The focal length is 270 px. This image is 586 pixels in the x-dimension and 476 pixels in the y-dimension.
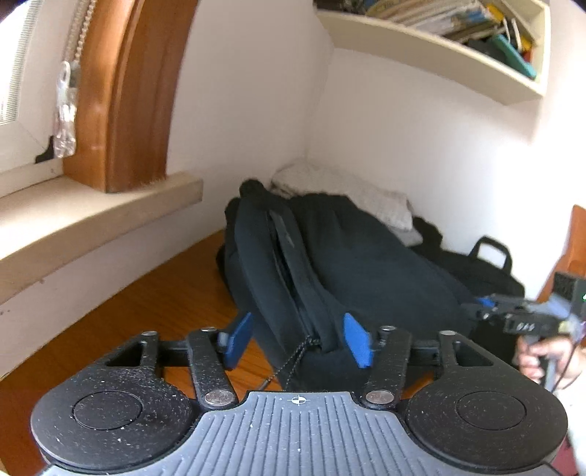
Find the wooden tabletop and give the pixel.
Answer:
[176,300]

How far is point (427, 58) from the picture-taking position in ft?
1.578

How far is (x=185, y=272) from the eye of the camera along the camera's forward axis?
1.012 ft

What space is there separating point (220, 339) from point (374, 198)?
1.738ft

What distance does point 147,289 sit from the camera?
26.3cm

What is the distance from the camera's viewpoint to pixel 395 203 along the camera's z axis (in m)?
0.575

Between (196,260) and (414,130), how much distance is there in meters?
0.651

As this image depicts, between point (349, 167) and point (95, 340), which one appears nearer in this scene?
point (95, 340)

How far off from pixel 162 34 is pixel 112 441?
26.4 centimetres

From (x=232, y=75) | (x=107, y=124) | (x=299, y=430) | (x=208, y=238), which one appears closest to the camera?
(x=299, y=430)

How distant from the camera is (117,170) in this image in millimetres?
184

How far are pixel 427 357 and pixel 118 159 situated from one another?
0.803 ft

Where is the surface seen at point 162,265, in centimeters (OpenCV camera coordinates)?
(-16.7, 1.9, 30.4)

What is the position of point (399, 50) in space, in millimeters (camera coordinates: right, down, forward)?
(243, -488, 503)

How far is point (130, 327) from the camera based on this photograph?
0.698ft

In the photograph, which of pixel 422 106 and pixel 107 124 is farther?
pixel 422 106

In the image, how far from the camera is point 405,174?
2.336 ft

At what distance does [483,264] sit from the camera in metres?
0.666
